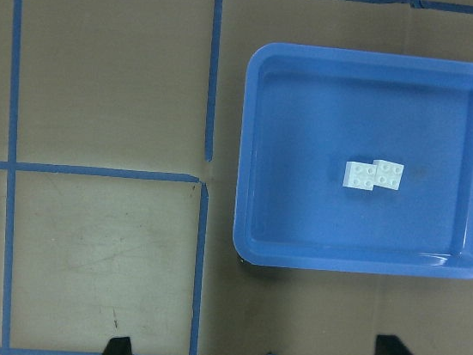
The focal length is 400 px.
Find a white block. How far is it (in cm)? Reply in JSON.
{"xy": [358, 174], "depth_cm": 49.5}
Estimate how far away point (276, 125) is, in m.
0.51
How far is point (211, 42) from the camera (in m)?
0.49
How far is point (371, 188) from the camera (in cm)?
49.8
